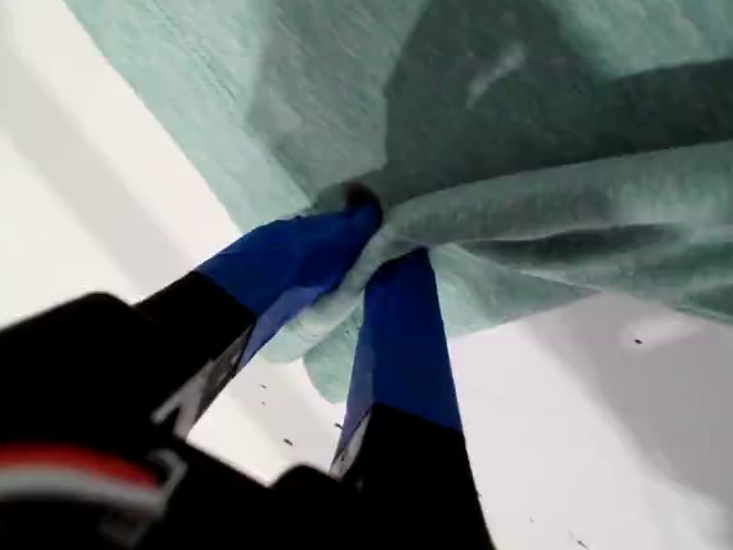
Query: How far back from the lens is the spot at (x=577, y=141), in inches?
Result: about 5.3 inches
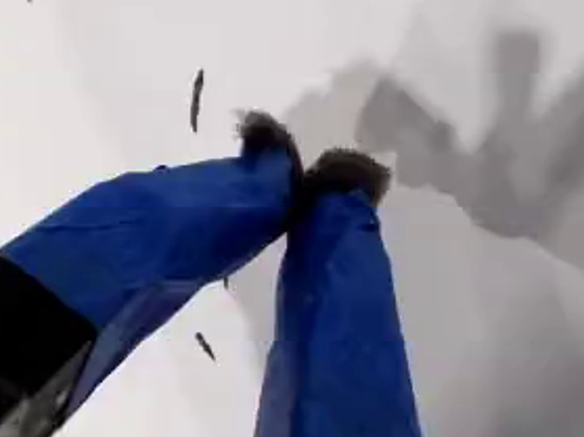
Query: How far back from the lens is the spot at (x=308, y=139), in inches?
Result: about 7.5 inches
